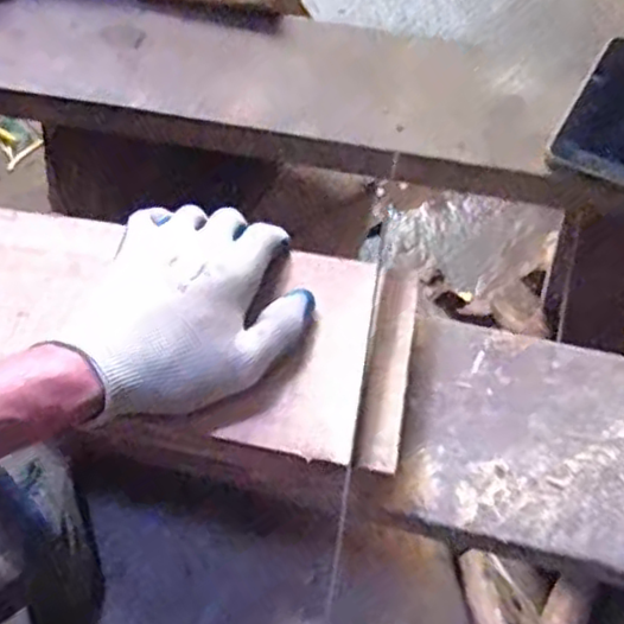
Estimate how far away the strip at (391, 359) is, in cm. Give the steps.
Edge pixels: (401, 268), (374, 473)
Physical span ≈ 11.6 cm
Span in pixels = √((401 − 374)² + (473 − 268)²) = 207 px
Focal length ≈ 790 px
Distance from the camera = focal length × physical span / span in pixels = 790 × 11.6 / 207 = 44.3 cm
